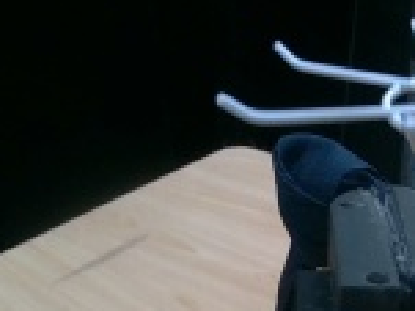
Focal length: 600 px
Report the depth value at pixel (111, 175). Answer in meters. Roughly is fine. 1.43 meters
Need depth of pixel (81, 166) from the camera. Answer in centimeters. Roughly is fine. 136 centimeters
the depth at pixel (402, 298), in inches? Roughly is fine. 3 inches
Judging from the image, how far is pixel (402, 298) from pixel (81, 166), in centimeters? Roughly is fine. 132 centimeters
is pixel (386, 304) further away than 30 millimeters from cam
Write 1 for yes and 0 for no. 1
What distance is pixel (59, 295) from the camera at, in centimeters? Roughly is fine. 46 centimeters
